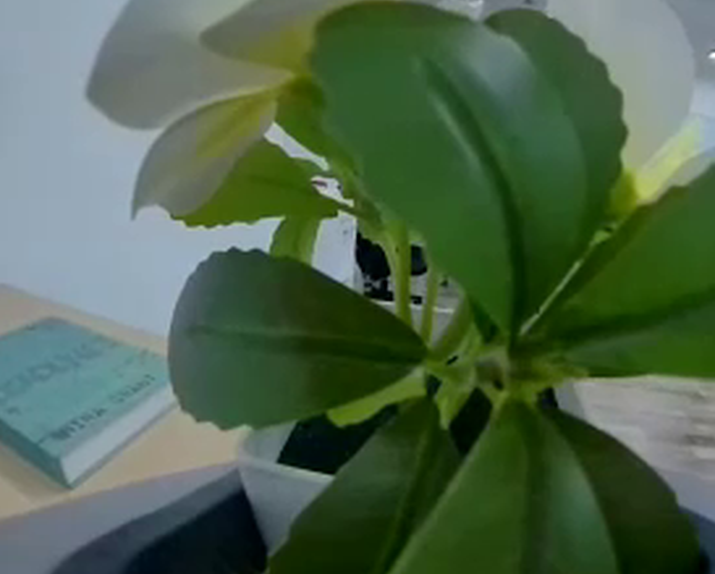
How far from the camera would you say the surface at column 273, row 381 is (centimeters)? Around 9.4 centimeters
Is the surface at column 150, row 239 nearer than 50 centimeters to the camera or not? No
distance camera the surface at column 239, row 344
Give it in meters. Around 0.095 meters
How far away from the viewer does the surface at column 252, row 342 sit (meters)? Around 0.095 meters
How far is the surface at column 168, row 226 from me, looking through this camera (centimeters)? Around 109.2 centimeters
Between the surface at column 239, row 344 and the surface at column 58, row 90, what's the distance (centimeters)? Around 94.5 centimeters
